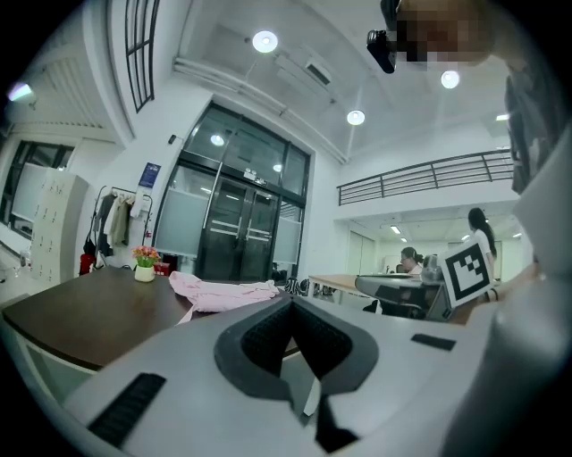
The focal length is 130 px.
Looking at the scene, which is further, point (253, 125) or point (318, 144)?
point (318, 144)

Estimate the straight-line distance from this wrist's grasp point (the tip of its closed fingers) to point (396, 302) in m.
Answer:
0.147

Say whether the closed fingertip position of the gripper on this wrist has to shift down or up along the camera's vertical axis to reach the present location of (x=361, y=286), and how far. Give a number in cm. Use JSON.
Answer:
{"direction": "down", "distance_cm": 3.5}

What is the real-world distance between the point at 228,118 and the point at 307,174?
2.909m

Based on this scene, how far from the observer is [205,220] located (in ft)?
8.047

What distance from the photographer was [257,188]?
10.597 feet

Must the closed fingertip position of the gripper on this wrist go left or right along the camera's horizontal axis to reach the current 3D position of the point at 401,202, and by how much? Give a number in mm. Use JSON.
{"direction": "right", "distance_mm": 2953}

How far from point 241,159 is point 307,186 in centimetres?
214.1

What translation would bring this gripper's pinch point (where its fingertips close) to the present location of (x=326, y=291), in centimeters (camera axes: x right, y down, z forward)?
(100.1, 158.8, 327.4)

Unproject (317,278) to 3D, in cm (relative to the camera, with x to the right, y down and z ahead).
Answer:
(37.9, 63.1, 171.3)

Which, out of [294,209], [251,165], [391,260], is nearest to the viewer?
[251,165]

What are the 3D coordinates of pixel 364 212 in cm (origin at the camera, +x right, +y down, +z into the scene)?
(223.4, -52.6, 370.9)

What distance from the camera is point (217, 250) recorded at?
2.630 m

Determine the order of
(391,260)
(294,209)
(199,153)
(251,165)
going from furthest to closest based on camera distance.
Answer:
1. (391,260)
2. (294,209)
3. (251,165)
4. (199,153)

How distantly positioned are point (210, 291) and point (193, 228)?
7.679 ft

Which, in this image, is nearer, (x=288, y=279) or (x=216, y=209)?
(x=216, y=209)

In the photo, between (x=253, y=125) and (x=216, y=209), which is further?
(x=253, y=125)

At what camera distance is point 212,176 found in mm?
2636

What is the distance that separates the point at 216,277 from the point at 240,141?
3.374m

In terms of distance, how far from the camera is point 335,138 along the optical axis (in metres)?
4.188

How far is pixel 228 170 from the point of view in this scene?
2739 mm

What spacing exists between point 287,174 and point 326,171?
150.6 cm

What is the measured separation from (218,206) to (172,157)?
52.83 inches

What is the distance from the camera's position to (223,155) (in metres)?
2.772

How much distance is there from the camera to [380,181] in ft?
11.523

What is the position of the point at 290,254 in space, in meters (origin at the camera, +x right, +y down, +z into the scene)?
(0.054, 0.695, 3.800)

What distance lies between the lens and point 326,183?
437.4cm
